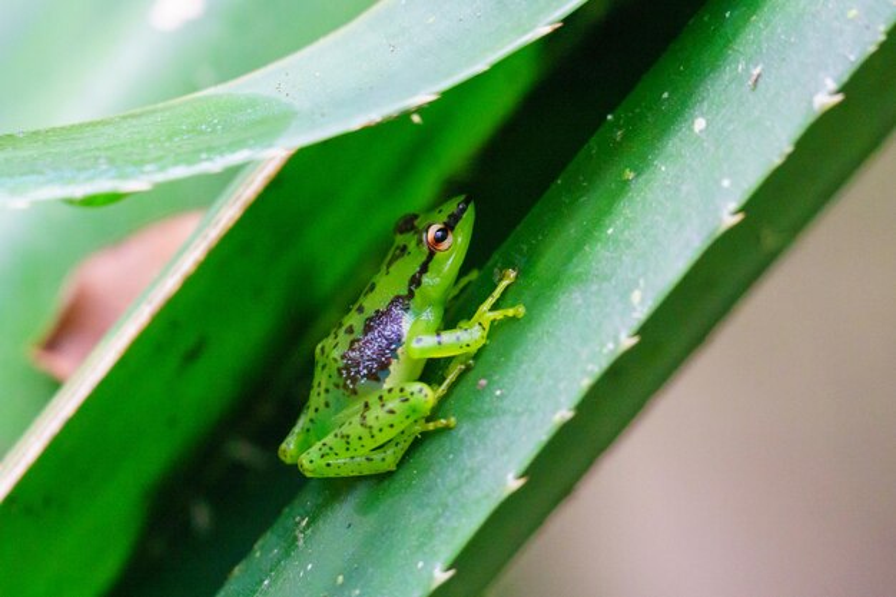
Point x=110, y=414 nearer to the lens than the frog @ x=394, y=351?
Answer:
yes
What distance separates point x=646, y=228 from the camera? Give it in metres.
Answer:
0.09m
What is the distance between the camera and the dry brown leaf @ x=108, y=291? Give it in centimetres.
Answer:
12cm
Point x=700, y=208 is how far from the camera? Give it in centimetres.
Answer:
9cm
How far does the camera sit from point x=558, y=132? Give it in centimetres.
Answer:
10cm
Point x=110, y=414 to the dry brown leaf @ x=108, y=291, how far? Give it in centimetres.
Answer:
3cm
